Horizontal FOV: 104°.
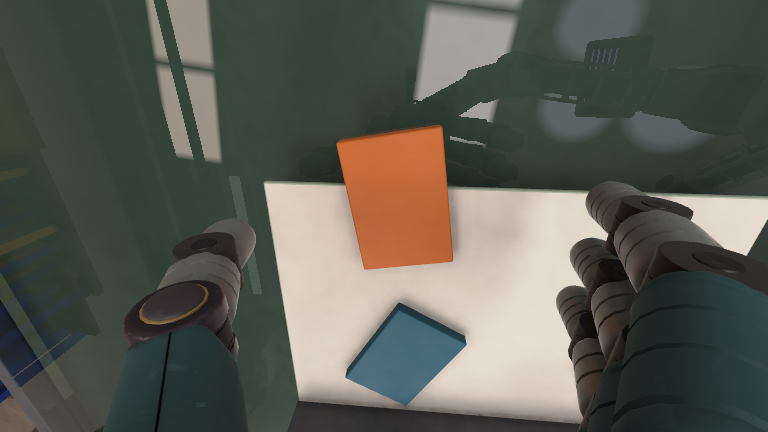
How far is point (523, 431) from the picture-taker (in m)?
0.383

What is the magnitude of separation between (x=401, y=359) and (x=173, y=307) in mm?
291

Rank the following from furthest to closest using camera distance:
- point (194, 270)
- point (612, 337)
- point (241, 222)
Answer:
point (241, 222)
point (194, 270)
point (612, 337)

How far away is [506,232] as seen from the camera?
29.3cm

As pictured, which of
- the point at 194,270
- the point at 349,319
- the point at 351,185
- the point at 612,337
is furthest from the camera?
the point at 349,319

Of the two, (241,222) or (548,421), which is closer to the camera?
(241,222)

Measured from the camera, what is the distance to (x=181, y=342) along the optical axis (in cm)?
10.3

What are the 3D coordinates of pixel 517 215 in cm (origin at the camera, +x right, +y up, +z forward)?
(12.6, 0.0, 28.5)

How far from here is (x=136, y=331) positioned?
10.9 centimetres

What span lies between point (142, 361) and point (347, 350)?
0.997 ft

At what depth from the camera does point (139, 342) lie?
0.350ft

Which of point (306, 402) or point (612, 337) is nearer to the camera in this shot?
point (612, 337)

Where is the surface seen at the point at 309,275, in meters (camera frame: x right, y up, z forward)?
(-0.082, -0.065, 0.333)

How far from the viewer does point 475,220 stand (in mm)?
291

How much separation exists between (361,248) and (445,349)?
15.7 centimetres

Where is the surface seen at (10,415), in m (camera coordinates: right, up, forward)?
(-2.468, -1.318, 2.002)

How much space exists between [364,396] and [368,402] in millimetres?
13

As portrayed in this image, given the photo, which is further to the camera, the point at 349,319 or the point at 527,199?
the point at 349,319

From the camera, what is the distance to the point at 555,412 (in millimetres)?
391

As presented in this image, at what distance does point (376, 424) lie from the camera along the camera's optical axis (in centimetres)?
39.0

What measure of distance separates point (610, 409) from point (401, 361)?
290 millimetres

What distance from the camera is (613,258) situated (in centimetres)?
16.6
